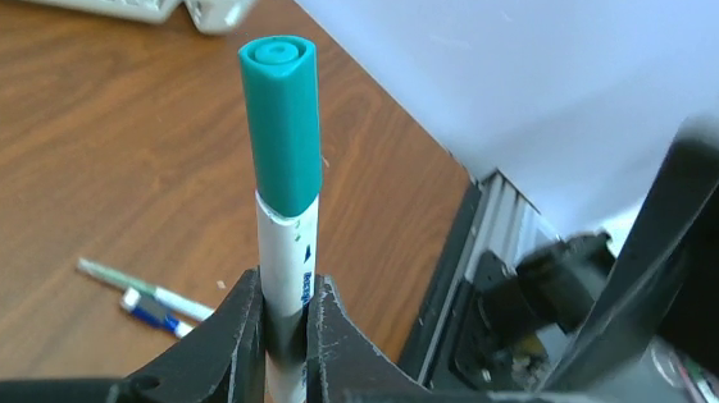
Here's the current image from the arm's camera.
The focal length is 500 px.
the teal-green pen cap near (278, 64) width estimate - 1.2 cm
